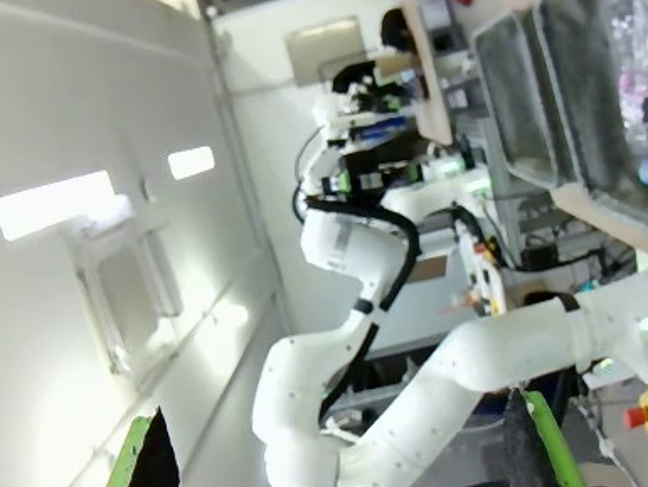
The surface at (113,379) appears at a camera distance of 2.74 m.
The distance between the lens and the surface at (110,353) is 2.74 m.
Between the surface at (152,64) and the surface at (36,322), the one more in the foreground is the surface at (36,322).
